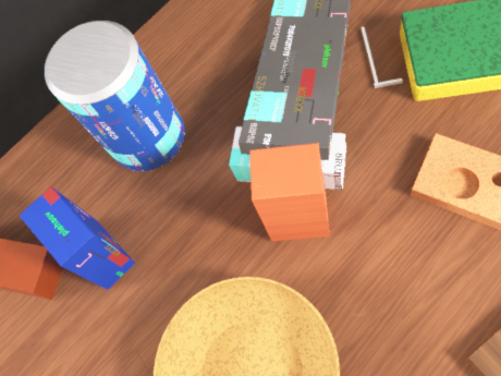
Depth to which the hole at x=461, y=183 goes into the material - 0.3 inches
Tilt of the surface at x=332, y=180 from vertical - 0 degrees
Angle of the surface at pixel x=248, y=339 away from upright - 90 degrees
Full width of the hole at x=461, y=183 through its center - 1.0 inches
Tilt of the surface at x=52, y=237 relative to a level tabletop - 0 degrees
